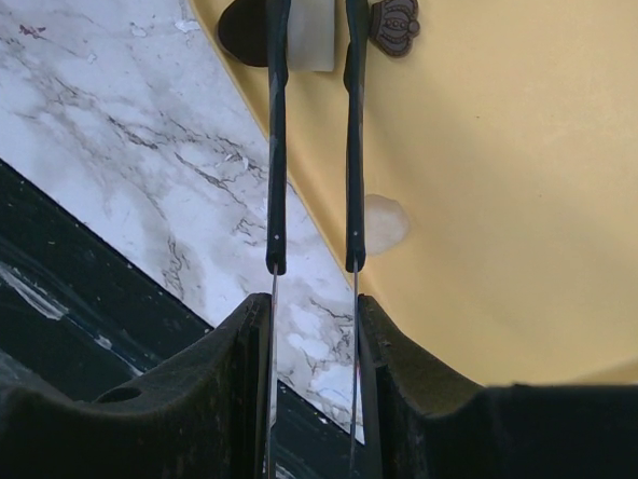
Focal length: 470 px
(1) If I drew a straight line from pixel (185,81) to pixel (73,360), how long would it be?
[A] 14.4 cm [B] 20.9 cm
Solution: [B]
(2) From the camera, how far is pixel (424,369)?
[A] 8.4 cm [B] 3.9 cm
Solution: [A]
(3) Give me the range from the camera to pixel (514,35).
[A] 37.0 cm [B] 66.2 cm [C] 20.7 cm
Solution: [C]
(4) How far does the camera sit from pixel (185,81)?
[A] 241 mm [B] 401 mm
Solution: [A]
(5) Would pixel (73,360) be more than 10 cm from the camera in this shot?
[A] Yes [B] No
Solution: [A]
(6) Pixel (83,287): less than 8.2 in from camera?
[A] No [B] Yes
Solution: [A]
